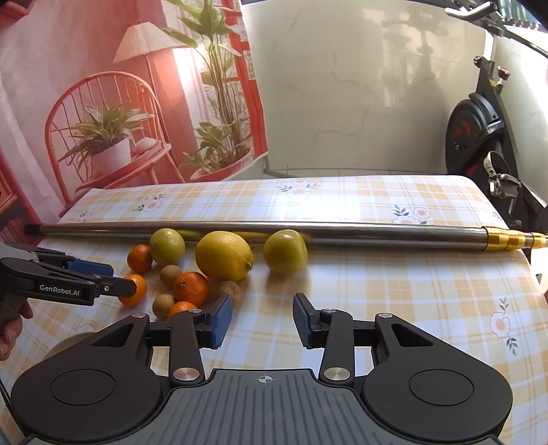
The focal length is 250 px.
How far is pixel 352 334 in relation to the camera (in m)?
0.077

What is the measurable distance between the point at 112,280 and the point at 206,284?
3.82 inches

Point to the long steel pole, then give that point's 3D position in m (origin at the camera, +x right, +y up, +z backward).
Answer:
[343,231], at (0.088, 0.009, -0.273)

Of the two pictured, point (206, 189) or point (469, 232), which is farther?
point (206, 189)

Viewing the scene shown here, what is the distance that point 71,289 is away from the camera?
15.9 centimetres

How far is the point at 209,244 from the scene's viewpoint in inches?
10.10

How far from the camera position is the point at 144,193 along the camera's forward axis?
495 mm

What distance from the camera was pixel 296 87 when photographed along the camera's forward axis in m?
1.104

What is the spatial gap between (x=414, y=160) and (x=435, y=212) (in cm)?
116.4

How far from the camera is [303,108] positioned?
3.856 feet

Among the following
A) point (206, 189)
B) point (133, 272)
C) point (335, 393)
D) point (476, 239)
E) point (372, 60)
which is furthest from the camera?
point (372, 60)

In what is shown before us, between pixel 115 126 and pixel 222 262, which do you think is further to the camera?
pixel 115 126

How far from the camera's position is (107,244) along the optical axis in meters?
0.378

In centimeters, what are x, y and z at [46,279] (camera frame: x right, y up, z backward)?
(-16.7, -3.1, -14.2)

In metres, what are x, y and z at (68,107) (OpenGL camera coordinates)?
(-0.572, 0.389, -0.508)

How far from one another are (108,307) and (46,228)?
36.9 cm

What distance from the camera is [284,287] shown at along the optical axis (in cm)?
26.2

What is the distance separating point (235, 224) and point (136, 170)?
25.48 inches
